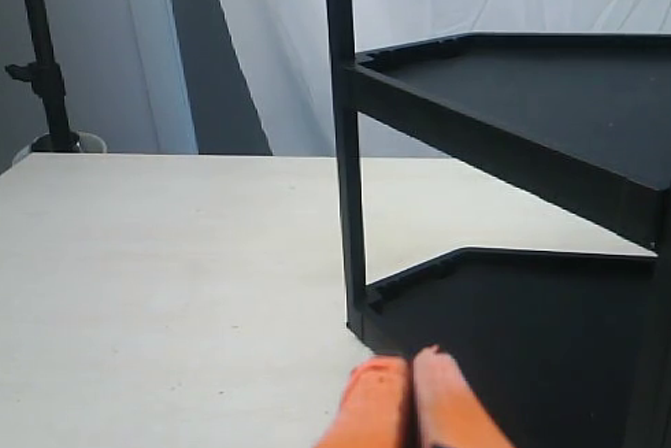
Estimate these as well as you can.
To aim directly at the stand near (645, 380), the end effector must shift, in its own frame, down.
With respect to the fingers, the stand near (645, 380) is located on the right.
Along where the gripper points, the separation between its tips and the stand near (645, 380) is 11.8 cm.
